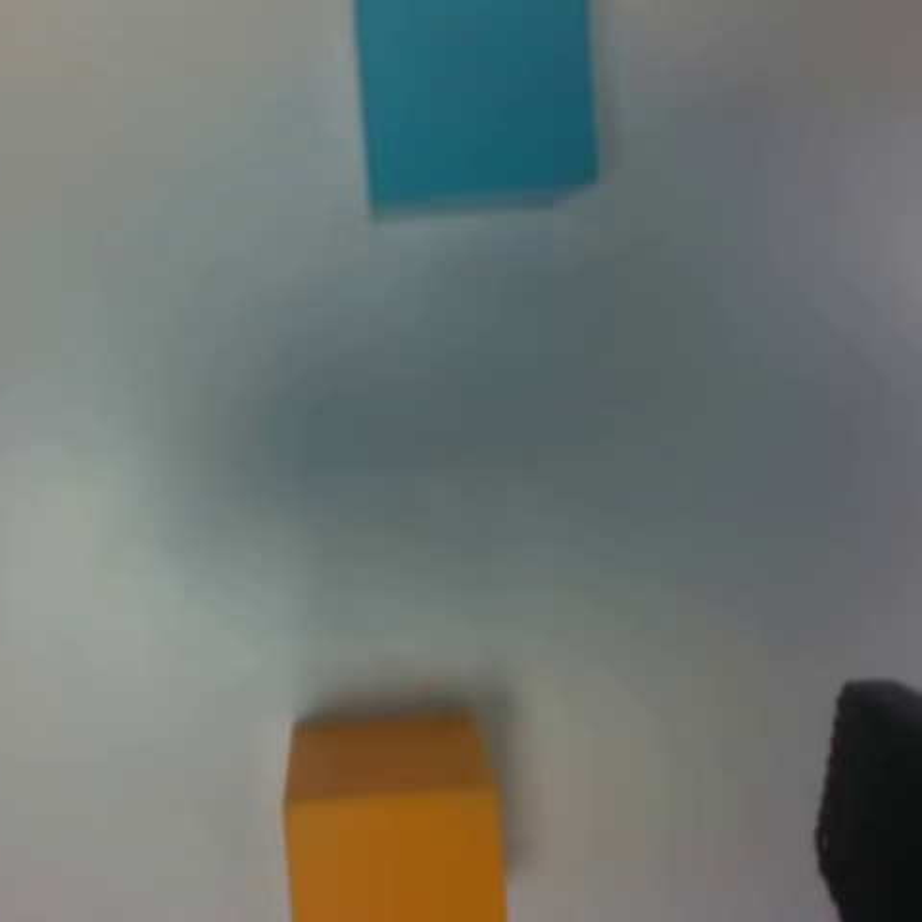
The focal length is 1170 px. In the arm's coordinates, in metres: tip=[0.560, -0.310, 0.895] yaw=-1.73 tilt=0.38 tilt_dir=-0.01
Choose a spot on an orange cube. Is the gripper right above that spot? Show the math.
Orange cube: at (394, 836)
Where the gripper would land: (336, 592)
Offset right in the picture ~ 0.010 m
Offset up in the picture ~ -0.038 m
Picture right, in the arm's axes = (cos(yaw), sin(yaw)) = (cos(-1.73), sin(-1.73)) = (-0.159, -0.987)
Picture up, in the arm's axes = (-sin(yaw), cos(yaw)) = (0.987, -0.159)
Move = offset right * picture right + offset up * picture up = 0.010 * (-0.159, -0.987) + (-0.038) * (0.987, -0.159) = (-0.039, -0.004) m
Goal = tip + move = (0.560, -0.310) + (-0.039, -0.004) = (0.521, -0.314) m
Distance to move = sqrt((-0.039)**2 + (-0.004)**2) = 0.039 m
Lined up (within 0.02 m)? 0.039 >= 0.02, so no
